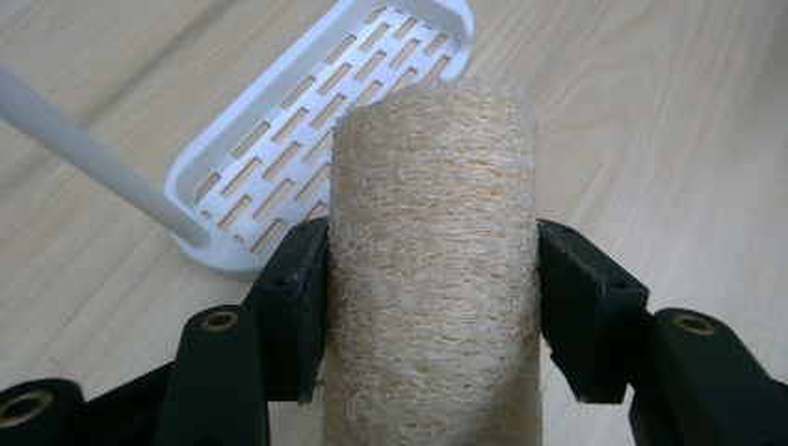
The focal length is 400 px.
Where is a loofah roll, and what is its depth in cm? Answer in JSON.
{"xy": [430, 363], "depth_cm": 6.1}
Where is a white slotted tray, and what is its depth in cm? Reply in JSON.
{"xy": [248, 181], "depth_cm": 17.1}
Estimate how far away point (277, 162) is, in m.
0.175
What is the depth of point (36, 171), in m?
0.172
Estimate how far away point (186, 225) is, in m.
0.132
